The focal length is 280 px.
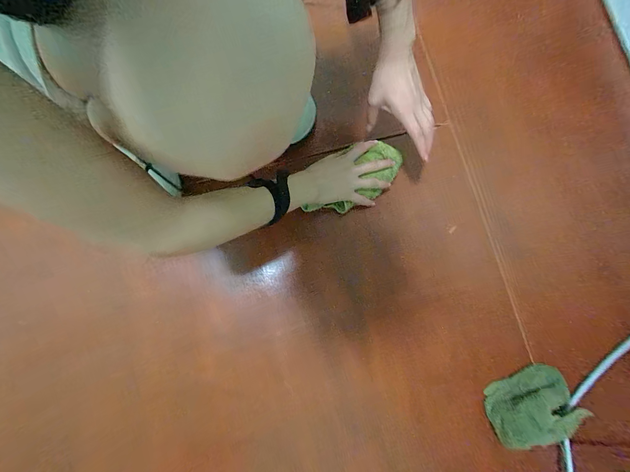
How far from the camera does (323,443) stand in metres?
0.479

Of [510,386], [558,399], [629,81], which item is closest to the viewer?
[558,399]

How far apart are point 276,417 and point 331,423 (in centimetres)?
9.5

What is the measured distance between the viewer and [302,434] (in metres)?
0.477

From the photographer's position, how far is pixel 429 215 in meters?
0.527

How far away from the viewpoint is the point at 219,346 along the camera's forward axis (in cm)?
47.9

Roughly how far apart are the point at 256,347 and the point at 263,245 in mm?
177

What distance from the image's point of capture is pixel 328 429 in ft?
1.571

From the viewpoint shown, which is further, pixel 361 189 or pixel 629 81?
pixel 629 81

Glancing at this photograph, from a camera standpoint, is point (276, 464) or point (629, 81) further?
point (629, 81)

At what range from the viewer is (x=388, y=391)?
0.472m

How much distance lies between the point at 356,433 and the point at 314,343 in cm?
17.0

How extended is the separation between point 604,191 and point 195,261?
78.7 cm

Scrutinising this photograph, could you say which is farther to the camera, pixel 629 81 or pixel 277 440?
pixel 629 81

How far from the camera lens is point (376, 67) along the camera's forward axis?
40.1 cm

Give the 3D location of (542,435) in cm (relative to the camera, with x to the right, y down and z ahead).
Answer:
(31.8, 27.9, 38.9)

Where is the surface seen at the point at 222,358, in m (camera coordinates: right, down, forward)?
(-0.158, 0.207, 0.473)

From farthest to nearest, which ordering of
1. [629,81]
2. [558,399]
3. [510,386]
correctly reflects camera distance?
[629,81] > [510,386] > [558,399]

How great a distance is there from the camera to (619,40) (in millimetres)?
561

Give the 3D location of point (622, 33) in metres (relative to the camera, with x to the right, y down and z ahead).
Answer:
(0.613, -0.405, 0.555)

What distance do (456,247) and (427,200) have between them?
0.332 feet

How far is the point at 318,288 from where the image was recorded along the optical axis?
49.7 centimetres

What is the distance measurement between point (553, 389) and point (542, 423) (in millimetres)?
55
